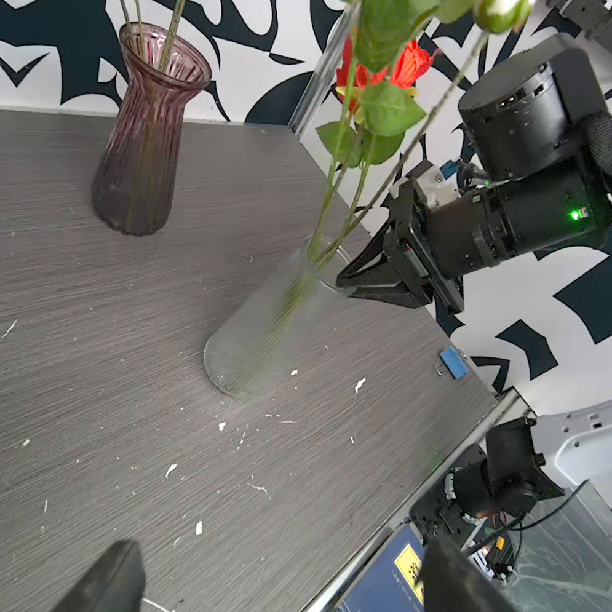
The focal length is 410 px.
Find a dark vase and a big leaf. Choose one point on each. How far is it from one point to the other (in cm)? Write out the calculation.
Dark vase: pixel (137, 167), depth ≈ 49.4 cm
Big leaf: pixel (392, 111), depth ≈ 32.1 cm
Gap across the image ≈ 25.7 cm
Depth gap = 49.4 - 32.1 = 17.3 cm
Straight-line distance = √(gap across the image² + depth gap²) = √(25.7² + 17.3²) = 31.0 cm
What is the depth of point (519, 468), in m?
0.472
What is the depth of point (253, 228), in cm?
70.7
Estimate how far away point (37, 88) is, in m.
0.614
